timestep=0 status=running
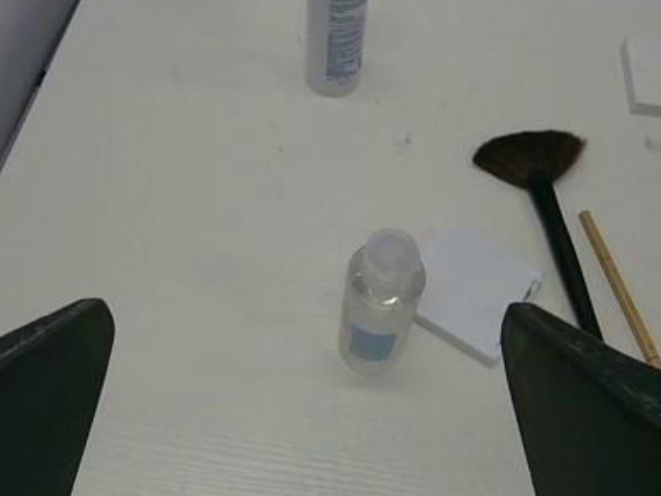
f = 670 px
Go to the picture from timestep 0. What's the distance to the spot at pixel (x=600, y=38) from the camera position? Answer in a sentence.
Looking through the camera, the spot at pixel (x=600, y=38) is about 22 inches away.
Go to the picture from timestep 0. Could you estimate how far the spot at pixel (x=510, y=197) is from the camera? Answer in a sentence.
Judging by eye, the spot at pixel (x=510, y=197) is 19 inches from the camera.
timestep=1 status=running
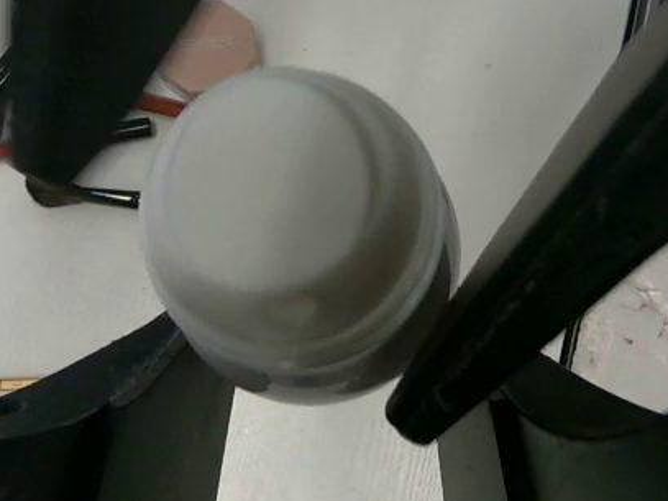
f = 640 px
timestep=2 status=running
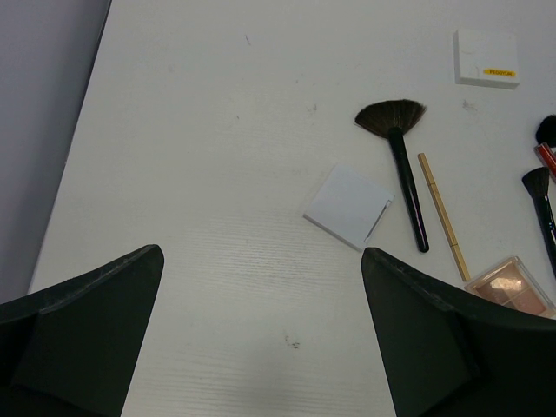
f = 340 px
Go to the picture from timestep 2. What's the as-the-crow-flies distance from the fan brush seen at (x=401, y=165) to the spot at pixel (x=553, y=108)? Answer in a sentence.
The straight-line distance between the fan brush seen at (x=401, y=165) and the spot at pixel (x=553, y=108) is 9 inches.
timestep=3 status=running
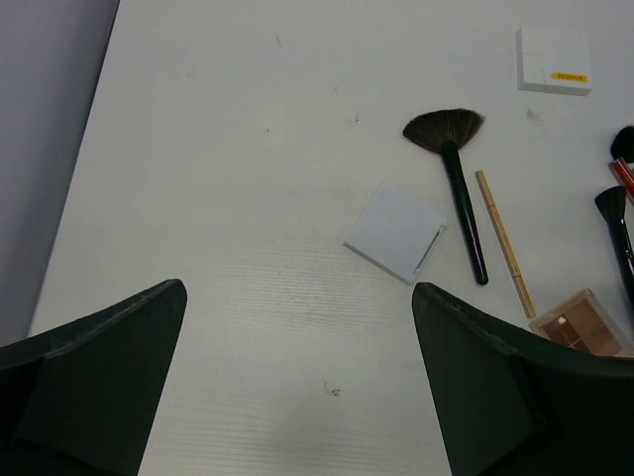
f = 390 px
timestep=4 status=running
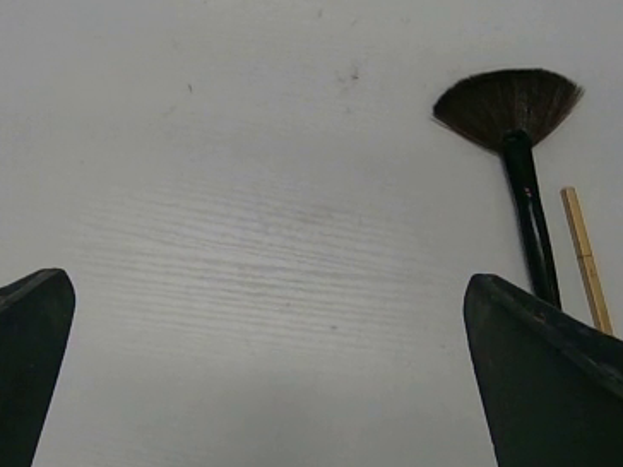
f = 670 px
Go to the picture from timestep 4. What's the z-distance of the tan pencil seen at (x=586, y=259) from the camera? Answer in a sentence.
From the lens, the tan pencil seen at (x=586, y=259) is about 15 inches away.
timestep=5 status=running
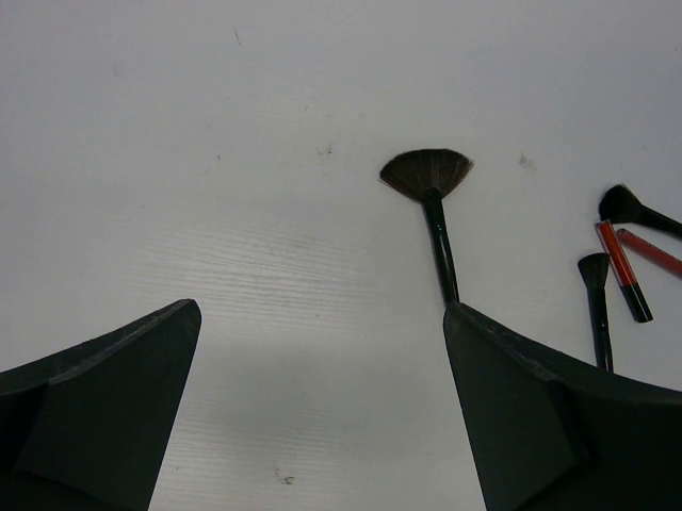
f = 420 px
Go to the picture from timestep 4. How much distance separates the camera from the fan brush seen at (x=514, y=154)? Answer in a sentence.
The fan brush seen at (x=514, y=154) lies at roughly 15 inches from the camera.
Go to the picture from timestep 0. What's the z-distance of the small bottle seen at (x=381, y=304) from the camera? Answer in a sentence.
The camera is separated from the small bottle seen at (x=381, y=304) by 13 inches.
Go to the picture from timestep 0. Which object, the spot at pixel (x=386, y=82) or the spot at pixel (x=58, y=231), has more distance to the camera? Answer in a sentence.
Of the spot at pixel (x=386, y=82) and the spot at pixel (x=58, y=231), the more remote from the camera is the spot at pixel (x=386, y=82).
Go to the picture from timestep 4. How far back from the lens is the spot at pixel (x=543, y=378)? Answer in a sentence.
The distance from the camera to the spot at pixel (x=543, y=378) is 4 inches.
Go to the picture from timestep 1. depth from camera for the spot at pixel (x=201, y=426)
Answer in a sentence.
Looking through the camera, the spot at pixel (x=201, y=426) is about 4 inches away.
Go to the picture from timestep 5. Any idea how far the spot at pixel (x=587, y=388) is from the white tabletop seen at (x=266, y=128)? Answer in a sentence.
The direct distance between the spot at pixel (x=587, y=388) and the white tabletop seen at (x=266, y=128) works out to 13 inches.
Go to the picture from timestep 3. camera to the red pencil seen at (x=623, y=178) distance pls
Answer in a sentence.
Judging by eye, the red pencil seen at (x=623, y=178) is 15 inches from the camera.
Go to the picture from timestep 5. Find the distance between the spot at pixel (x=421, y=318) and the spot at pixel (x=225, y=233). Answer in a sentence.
The straight-line distance between the spot at pixel (x=421, y=318) and the spot at pixel (x=225, y=233) is 7 inches.
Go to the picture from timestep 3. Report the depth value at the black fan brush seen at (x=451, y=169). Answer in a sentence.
The estimated depth of the black fan brush seen at (x=451, y=169) from the camera is 15 inches.
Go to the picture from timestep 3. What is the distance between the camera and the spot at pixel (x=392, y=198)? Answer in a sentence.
Judging by eye, the spot at pixel (x=392, y=198) is 15 inches from the camera.
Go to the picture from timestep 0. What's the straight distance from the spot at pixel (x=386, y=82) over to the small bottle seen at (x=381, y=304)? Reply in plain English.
Straight-line distance, the spot at pixel (x=386, y=82) to the small bottle seen at (x=381, y=304): 10 inches.
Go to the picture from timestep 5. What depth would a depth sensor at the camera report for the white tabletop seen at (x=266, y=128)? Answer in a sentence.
The distance between the camera and the white tabletop seen at (x=266, y=128) comes out to 14 inches.
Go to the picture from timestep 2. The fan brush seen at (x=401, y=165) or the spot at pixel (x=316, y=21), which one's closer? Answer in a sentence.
The spot at pixel (x=316, y=21) and the fan brush seen at (x=401, y=165) differ in depth, and the closer of them is the fan brush seen at (x=401, y=165).
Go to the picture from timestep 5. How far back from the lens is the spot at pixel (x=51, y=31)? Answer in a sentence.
Along the camera's viewing axis, the spot at pixel (x=51, y=31) is 13 inches out.
